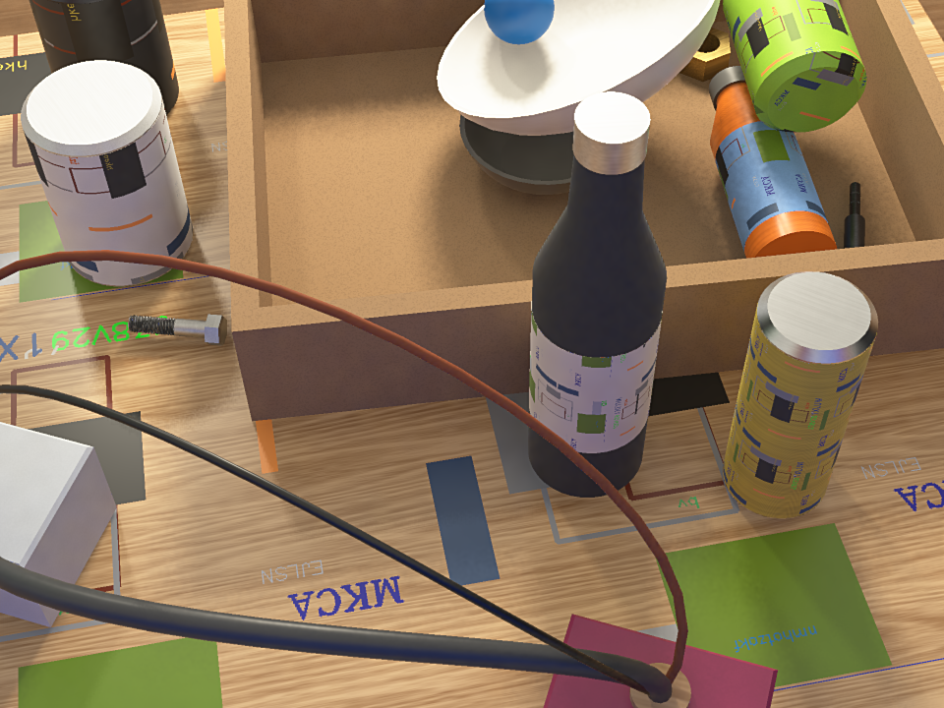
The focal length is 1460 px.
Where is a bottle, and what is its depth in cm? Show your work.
Pixel: (597, 306)
Opposite edges: (532, 280), (664, 297)
Apparent size = sqrt((664 - 532)^2 + (297 - 280)^2) = 133 px
Actual size ≈ 5.8 cm
Distance = focal length * actual size / apparent size = 1460 * 5.8 / 133 = 63.7 cm
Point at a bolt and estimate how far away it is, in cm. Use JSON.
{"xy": [182, 327], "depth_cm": 79.9}
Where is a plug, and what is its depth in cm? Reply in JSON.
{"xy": [855, 220], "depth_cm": 83.8}
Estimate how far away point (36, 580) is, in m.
0.560
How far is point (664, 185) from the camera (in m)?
0.874
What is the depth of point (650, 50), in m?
0.853
